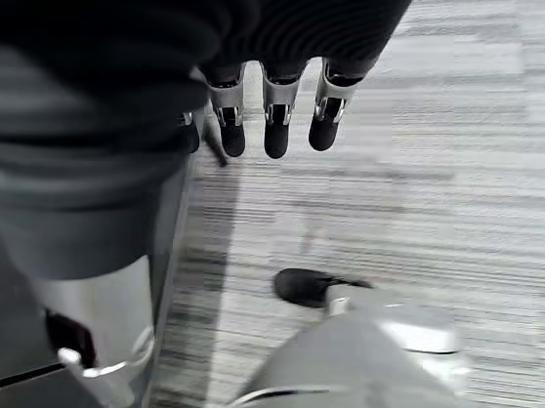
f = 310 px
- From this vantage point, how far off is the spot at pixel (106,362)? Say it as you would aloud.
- seven centimetres
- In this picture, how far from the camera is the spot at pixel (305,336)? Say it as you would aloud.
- fifteen centimetres
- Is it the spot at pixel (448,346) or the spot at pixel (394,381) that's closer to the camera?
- the spot at pixel (394,381)
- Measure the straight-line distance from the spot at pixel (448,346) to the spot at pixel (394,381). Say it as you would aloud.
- eighteen centimetres
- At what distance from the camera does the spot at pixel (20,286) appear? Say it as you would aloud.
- seventeen centimetres
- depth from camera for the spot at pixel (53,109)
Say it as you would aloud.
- four centimetres
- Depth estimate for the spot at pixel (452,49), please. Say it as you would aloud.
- sixty-four centimetres
